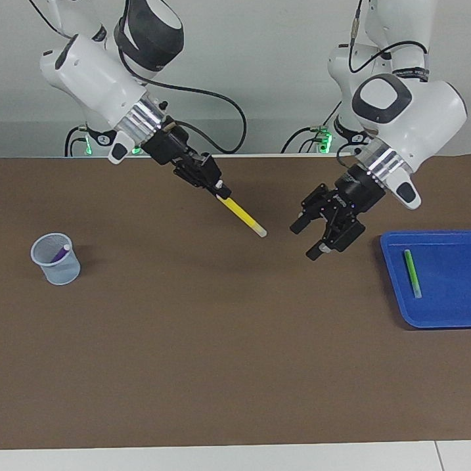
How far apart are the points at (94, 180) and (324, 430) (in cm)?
89.0
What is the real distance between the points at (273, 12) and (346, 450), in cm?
146.0
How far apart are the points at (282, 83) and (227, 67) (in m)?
0.25
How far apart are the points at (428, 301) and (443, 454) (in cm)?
32.8
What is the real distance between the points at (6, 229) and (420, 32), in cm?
106.4
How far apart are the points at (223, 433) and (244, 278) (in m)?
0.35
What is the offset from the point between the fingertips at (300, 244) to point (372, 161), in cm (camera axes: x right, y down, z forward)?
10.1, -13.6, -8.5
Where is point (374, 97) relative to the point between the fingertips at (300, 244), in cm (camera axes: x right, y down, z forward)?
11.2, -24.5, -6.6
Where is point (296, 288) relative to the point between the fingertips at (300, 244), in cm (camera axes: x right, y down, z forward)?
3.2, 11.3, 25.4
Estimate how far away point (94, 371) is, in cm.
86.0
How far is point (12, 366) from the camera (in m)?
0.86
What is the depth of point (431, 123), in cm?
61.7
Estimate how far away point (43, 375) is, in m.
0.85
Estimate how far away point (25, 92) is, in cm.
174.7
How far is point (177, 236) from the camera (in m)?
1.07
